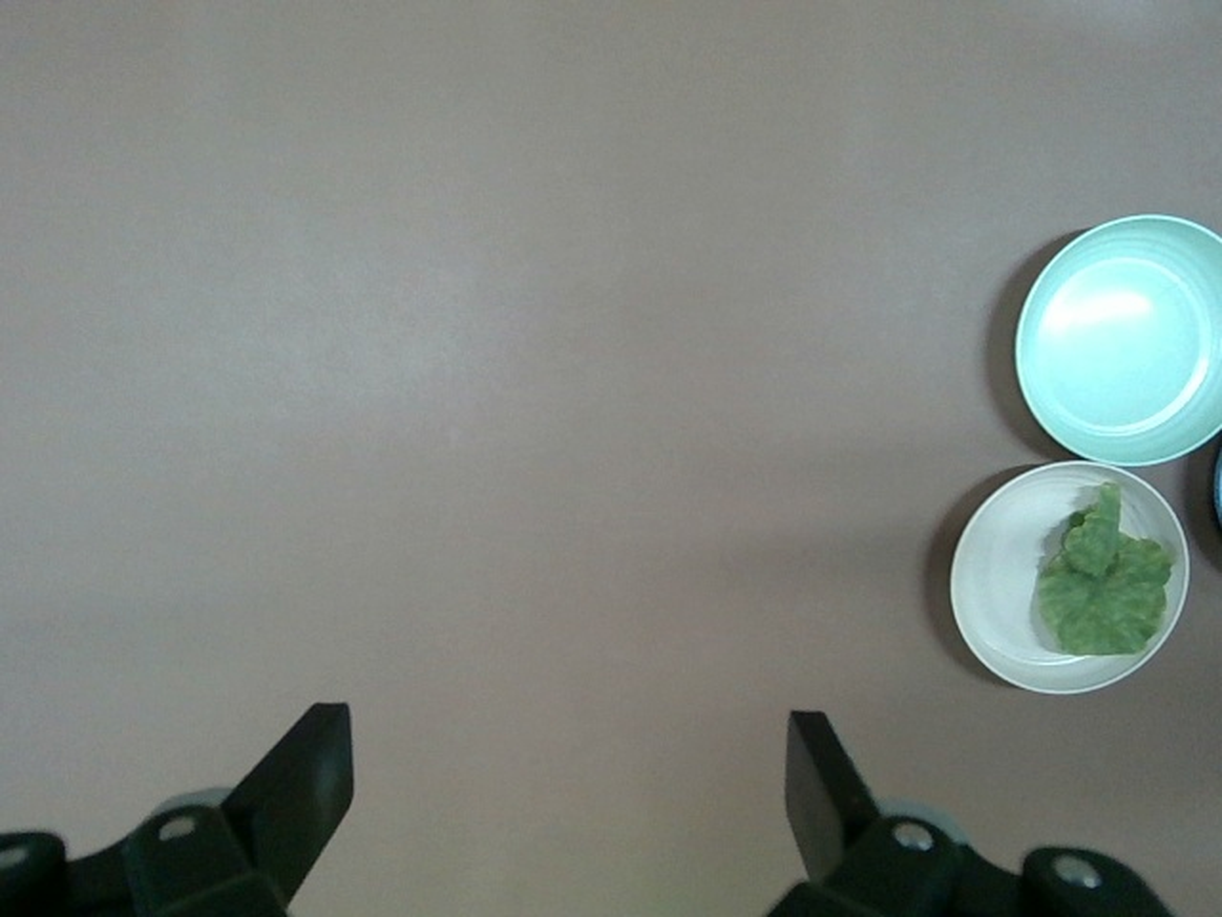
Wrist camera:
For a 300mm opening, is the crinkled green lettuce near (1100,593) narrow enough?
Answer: Yep.
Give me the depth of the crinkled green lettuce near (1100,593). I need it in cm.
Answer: About 62.2cm.
